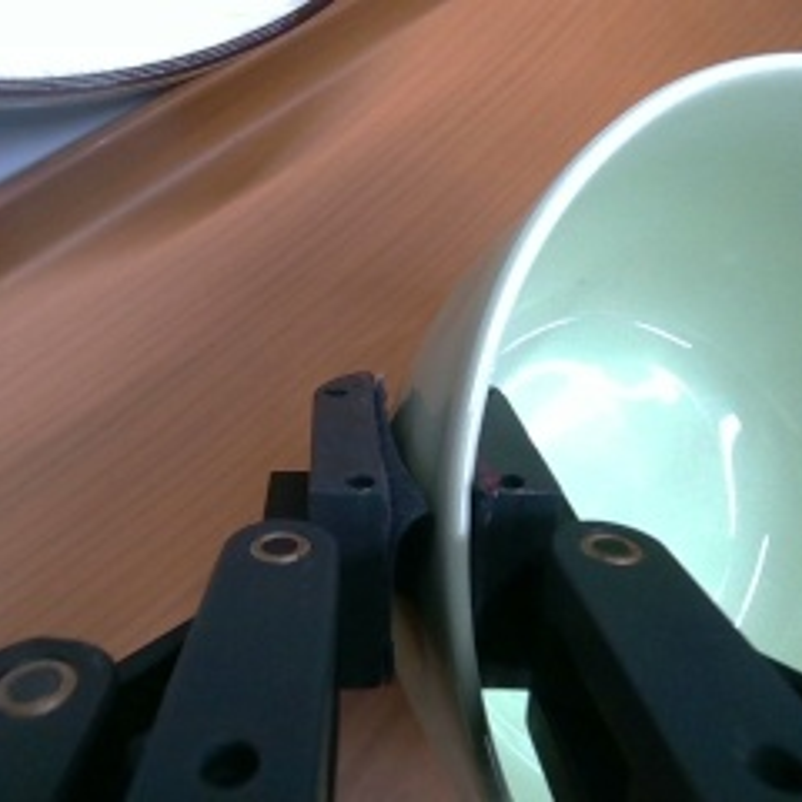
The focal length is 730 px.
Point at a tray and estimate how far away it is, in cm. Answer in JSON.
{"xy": [38, 385], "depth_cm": 11.7}
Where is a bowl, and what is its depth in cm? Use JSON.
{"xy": [756, 335], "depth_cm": 14.1}
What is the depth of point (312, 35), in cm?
13.8
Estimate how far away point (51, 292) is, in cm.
12.0
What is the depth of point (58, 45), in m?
0.119
